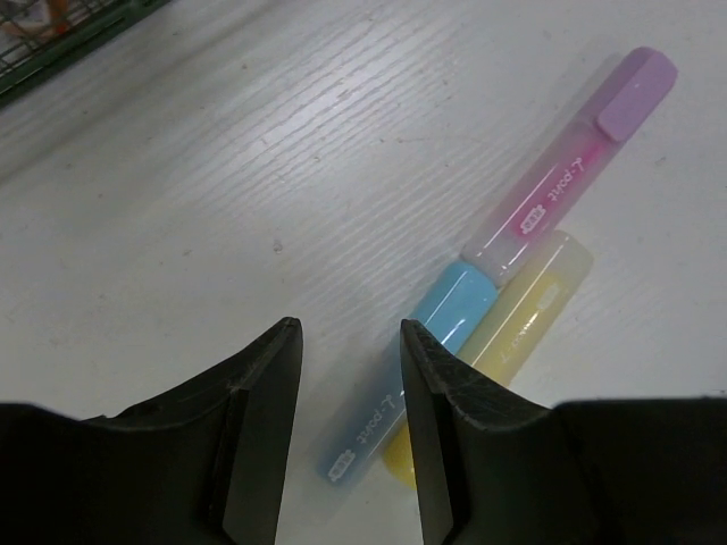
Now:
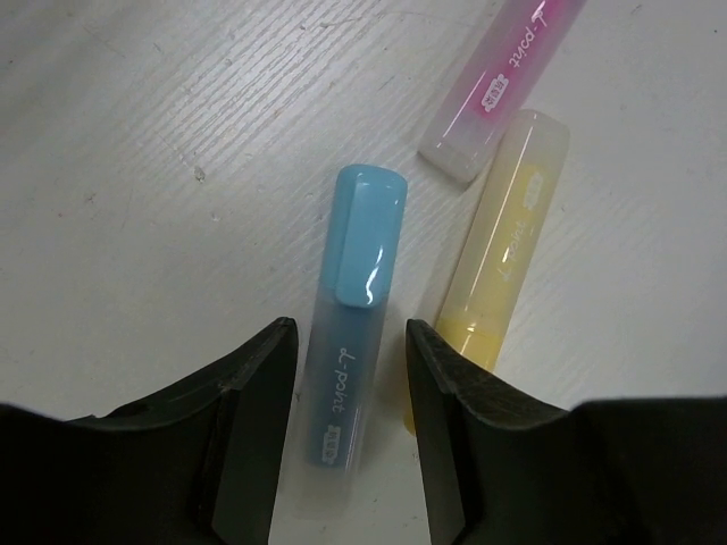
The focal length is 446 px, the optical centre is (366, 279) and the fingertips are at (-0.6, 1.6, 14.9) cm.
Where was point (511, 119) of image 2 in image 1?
[544, 237]
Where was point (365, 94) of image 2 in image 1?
[423, 200]
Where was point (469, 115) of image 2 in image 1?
[508, 233]
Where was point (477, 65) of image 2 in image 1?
[520, 192]
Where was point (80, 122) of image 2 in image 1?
[192, 190]
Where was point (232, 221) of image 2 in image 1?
[297, 287]
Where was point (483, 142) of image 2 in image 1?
[516, 256]
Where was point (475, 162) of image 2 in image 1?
[508, 271]
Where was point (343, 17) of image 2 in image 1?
[416, 135]
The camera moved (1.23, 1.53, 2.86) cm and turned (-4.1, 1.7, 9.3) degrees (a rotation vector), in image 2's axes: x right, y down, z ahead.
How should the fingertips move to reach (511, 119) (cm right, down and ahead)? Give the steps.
In image 1: (544, 237)
Lens distortion: small
Corrected for the turn = (544, 237) rotated by (4.1, -1.7, -9.3) degrees = (519, 178)
Parallax in y = 178 − 119 = 59 px
Pixels from centre = 178 − 279 = -101 px
Depth = (focal length × move down − pixels from centre × move ahead) / parallax = (446 × 1.53 − (-101) × 2.86) / 59 = (682.38 − (-288.86)) / 59 = 971.24 / 59 = 16.5 cm
Right of the camera = (x − centre x) × depth / focal length = (511 − 366) × 16.5 / 446 = 5.4 cm
Down from the camera = (y − centre y) × depth / focal length = (119 − 279) × 16.5 / 446 = -5.9 cm
From the fingertips = (right, down, depth) − fingertips = (5.4, -5.9, 16.5) − (-0.6, 1.6, 14.9) = (6.0, -7.5, 1.6) cm
Would closing now pinch that exact spot? no
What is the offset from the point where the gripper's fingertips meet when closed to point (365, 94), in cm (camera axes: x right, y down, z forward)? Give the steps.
In image 1: (423, 200)
Lens distortion: small
Corrected for the turn = (423, 200) rotated by (4.1, -1.7, -9.3) degrees = (394, 160)
Parallax in y = 160 − 94 = 66 px
Pixels from centre = 160 − 279 = -119 px
Depth = (focal length × move down − pixels from centre × move ahead) / parallax = (446 × 1.53 − (-119) × 2.86) / 66 = (682.38 − (-340.34)) / 66 = 1022.72 / 66 = 15.5 cm
Right of the camera = (x − centre x) × depth / focal length = (365 − 366) × 15.5 / 446 = 0.0 cm
Down from the camera = (y − centre y) × depth / focal length = (94 − 279) × 15.5 / 446 = -6.4 cm
From the fingertips = (right, down, depth) − fingertips = (0.0, -6.4, 15.5) − (-0.6, 1.6, 14.9) = (0.6, -8.0, 0.6) cm
Would closing now pinch that exact spot? no
